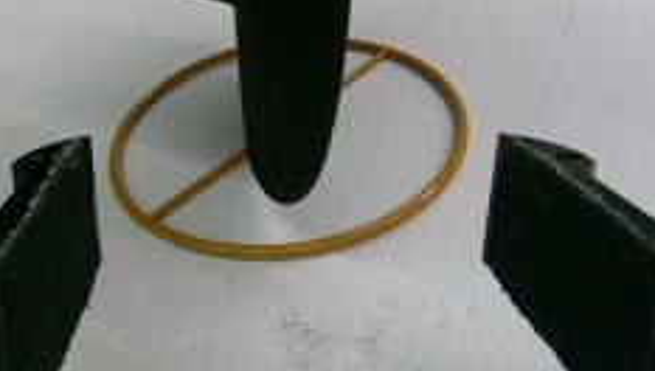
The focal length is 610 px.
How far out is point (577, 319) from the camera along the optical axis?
0.089 m

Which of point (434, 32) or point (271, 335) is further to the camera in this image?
point (434, 32)

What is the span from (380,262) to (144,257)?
83mm

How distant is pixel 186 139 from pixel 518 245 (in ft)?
0.636

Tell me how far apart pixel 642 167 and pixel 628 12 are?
12.2 centimetres

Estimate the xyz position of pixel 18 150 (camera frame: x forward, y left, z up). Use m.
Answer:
(0.277, 0.150, 0.017)

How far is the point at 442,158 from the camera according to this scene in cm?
24.5

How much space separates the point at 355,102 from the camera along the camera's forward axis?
28.0cm

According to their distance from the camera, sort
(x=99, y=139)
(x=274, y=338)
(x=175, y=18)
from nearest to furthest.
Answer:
1. (x=274, y=338)
2. (x=99, y=139)
3. (x=175, y=18)

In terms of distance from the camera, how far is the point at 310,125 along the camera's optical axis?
0.553ft

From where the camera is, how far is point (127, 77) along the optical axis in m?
0.322

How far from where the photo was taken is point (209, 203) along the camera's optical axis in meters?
0.234

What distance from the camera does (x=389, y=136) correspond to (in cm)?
25.8

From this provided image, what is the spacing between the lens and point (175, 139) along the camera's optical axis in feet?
0.886

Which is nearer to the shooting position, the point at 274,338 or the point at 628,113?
the point at 274,338

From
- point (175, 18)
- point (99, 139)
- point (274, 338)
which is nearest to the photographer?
point (274, 338)

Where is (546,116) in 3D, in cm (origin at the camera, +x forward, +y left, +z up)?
(26.0, -8.6, 2.8)

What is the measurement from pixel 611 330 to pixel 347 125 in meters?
0.191

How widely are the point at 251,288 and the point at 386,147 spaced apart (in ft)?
0.281

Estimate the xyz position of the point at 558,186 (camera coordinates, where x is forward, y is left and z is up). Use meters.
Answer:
(0.091, -0.031, 0.000)

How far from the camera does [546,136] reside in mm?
251

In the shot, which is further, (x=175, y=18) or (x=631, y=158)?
(x=175, y=18)
